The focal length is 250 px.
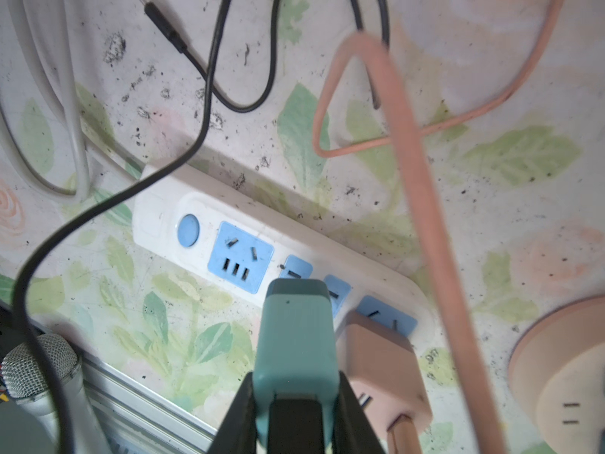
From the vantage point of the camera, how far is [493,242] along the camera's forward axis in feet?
0.504

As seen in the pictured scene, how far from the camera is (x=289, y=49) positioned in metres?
0.141

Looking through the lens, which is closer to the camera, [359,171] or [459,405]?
[359,171]

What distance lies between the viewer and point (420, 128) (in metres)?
0.142

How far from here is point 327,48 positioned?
13.8 centimetres

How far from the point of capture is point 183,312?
202 millimetres

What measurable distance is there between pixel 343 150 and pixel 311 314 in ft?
0.316

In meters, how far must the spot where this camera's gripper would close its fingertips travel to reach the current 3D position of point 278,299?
0.030

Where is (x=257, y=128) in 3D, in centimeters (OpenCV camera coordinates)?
(-2.7, -5.5, 15.4)

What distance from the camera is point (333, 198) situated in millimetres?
160

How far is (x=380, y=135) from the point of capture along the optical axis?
14.6 centimetres

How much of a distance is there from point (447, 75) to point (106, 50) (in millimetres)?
193

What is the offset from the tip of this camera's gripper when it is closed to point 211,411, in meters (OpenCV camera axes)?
(-0.083, 0.109, 0.140)

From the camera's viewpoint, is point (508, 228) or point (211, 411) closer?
point (508, 228)

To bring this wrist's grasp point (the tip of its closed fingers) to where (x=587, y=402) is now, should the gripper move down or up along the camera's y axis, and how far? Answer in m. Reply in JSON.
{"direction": "down", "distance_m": 0.036}

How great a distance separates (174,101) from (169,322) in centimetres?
15.8

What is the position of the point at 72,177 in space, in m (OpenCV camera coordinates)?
(-0.167, -0.033, 0.181)

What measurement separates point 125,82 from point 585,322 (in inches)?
11.75

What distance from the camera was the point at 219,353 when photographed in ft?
0.684

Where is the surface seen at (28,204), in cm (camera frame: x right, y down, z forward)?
(-21.5, -1.7, 19.4)

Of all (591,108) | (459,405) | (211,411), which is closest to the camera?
(591,108)

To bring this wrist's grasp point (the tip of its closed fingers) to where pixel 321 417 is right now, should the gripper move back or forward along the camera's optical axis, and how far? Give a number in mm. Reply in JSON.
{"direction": "back", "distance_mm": 24}

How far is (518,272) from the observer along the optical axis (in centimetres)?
15.6

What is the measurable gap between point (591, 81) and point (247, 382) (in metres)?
0.194

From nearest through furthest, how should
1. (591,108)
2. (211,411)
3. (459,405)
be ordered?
(591,108), (459,405), (211,411)

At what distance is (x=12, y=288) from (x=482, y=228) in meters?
0.382

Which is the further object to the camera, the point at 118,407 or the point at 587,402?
the point at 118,407
